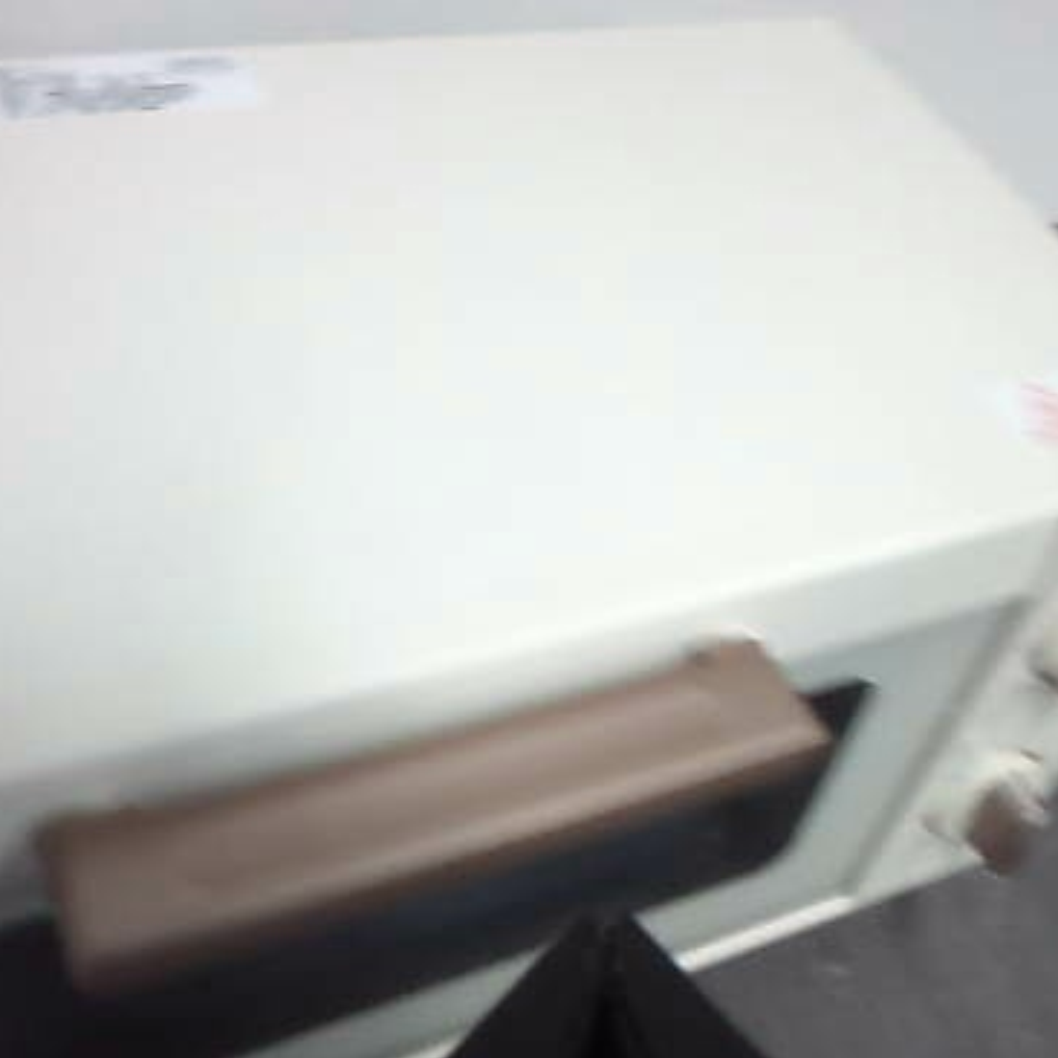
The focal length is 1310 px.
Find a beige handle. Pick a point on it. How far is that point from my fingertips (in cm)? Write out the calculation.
Where the fingertips would meet: pixel (613, 1009), depth ≈ 12.3 cm
Beige handle: pixel (166, 888), depth ≈ 20.3 cm
Ahead = object depth − fingertip depth = 20.3 − 12.3 = 8.0 cm
Right of the fingertips ≈ -6.8 cm
Down from the fingertips ≈ 0.0 cm
Distance = √(ahead² + right² + down²) = √(8.0² + (-6.8)² + 0.0²) = 10.5 cm
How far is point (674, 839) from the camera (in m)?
0.340
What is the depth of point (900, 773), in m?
0.361
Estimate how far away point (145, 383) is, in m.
0.260
